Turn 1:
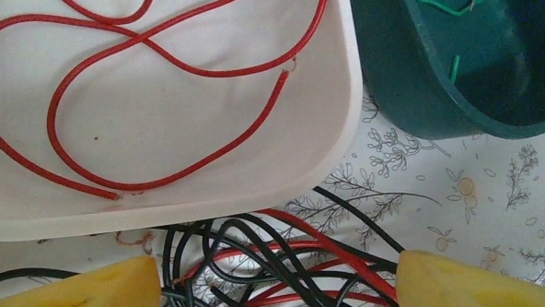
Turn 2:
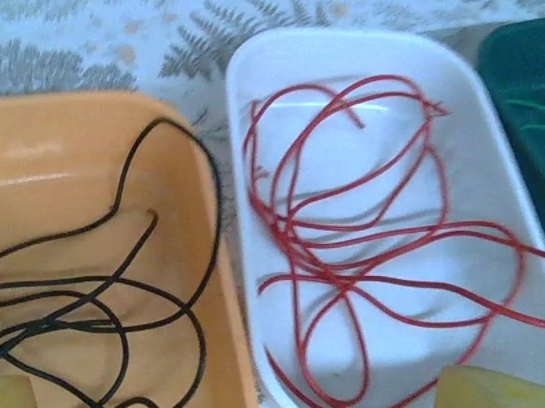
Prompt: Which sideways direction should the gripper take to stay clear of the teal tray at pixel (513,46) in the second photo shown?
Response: Left

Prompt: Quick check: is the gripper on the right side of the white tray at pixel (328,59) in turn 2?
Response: No

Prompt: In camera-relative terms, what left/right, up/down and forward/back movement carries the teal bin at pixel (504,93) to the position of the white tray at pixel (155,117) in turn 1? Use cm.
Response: 22.1 cm left, 2.2 cm down, 7.6 cm back

